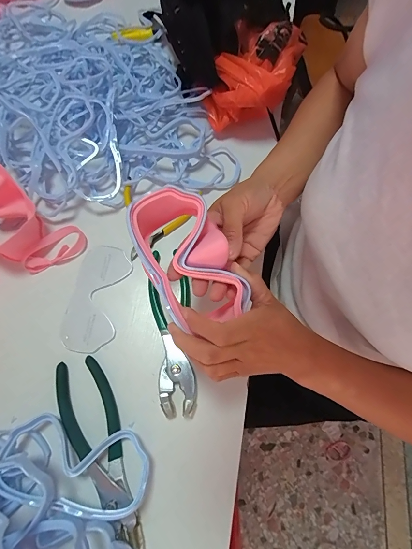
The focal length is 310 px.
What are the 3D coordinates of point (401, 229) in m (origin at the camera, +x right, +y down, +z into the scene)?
(0.138, -0.032, 0.216)

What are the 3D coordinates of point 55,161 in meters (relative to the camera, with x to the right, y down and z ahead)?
(-0.213, -0.161, 0.434)

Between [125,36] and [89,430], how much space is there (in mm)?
615

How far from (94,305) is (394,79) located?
36.7 centimetres

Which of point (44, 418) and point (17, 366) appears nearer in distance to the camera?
point (44, 418)

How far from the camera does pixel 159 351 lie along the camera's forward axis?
1.212 ft

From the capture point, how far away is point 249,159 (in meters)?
0.487

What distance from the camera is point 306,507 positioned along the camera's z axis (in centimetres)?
97.4

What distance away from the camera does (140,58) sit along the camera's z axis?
528mm

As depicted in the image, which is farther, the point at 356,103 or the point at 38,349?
the point at 38,349

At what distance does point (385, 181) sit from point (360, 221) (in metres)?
0.038

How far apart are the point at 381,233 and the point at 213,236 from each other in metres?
0.136

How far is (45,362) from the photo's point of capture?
0.370m

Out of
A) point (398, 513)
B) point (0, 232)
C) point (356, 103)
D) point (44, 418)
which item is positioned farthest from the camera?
point (398, 513)

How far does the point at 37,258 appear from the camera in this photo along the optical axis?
0.401 metres

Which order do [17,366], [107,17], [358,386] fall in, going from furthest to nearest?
[107,17] → [17,366] → [358,386]

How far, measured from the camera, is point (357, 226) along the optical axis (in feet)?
0.824

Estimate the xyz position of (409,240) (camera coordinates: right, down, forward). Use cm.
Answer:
(14.2, -2.4, 21.3)

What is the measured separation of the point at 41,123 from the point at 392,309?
0.501 meters

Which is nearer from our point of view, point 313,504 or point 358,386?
point 358,386

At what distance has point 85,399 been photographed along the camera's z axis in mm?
351

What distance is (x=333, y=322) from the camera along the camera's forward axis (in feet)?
1.208

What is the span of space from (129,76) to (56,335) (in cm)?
40.4
